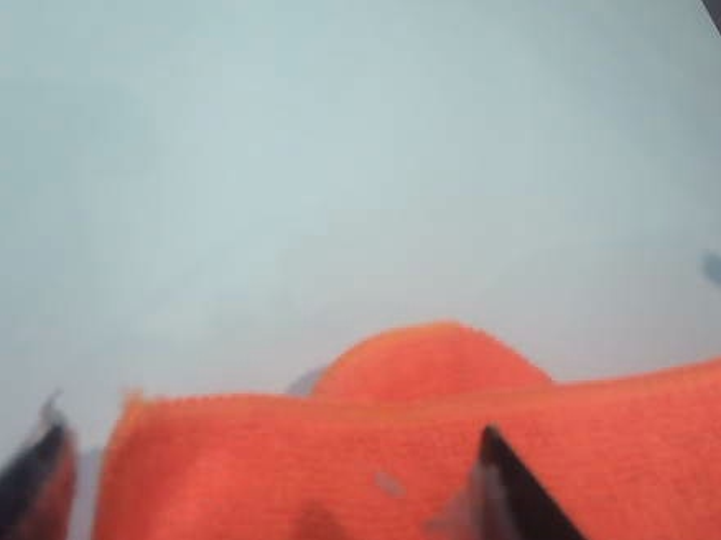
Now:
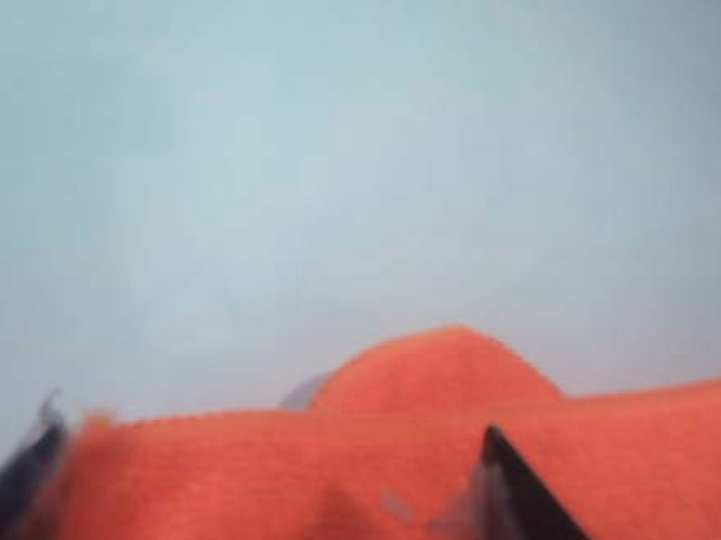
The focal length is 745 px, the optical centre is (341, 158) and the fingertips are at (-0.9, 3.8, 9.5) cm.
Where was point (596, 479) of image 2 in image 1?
[578, 458]
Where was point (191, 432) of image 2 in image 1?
[207, 413]
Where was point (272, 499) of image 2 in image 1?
[277, 480]
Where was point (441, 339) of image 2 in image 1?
[433, 333]
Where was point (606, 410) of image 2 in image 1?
[592, 395]
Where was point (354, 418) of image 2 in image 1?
[353, 405]
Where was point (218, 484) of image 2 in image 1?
[230, 466]
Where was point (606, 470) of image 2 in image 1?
[588, 449]
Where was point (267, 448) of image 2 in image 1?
[274, 432]
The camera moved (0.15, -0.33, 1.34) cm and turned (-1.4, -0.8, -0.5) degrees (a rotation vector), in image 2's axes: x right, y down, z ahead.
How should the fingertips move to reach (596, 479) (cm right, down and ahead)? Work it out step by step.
In image 1: (578, 458)
Lens distortion: small
With the camera's turn undone = (578, 458) rotated by (1.4, 0.8, 0.5) degrees = (585, 440)
Disparity in y = 440 - 479 = -39 px
Pixels from centre = 440 - 158 = 282 px
Depth = (focal length * move down - pixels from centre * move ahead) / disparity = (745 * (-0.33) - 282 * 1.34) / (-39) = (-245.85 - 377.88) / (-39) = -623.73 / (-39) = 16.0 cm
Right of the camera = (x - centre x) * depth / focal length = (596 - 341) * 16.0 / 745 = 5.5 cm
Down from the camera = (y - centre y) * depth / focal length = (479 - 158) * 16.0 / 745 = 6.9 cm
Offset = (right, down, depth) - fingertips = (5.5, 6.9, 16.0) - (-0.9, 3.8, 9.5) = (6.4, 3.1, 6.5) cm
Would closing now pinch that exact spot? no
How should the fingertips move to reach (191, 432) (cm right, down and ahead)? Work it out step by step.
In image 1: (207, 413)
Lens distortion: small
With the camera's turn undone = (207, 413) rotated by (1.4, 0.8, 0.5) degrees = (217, 391)
Disparity in y = 391 - 432 = -41 px
Pixels from centre = 391 - 158 = 233 px
Depth = (focal length * move down - pixels from centre * move ahead) / disparity = (745 * (-0.33) - 233 * 1.34) / (-41) = (-245.85 - 312.22) / (-41) = -558.07 / (-41) = 13.6 cm
Right of the camera = (x - centre x) * depth / focal length = (191 - 341) * 13.6 / 745 = -2.7 cm
Down from the camera = (y - centre y) * depth / focal length = (432 - 158) * 13.6 / 745 = 5.0 cm
Offset = (right, down, depth) - fingertips = (-2.7, 5.0, 13.6) - (-0.9, 3.8, 9.5) = (-1.8, 1.2, 4.1) cm
Would closing now pinch that exact spot? no
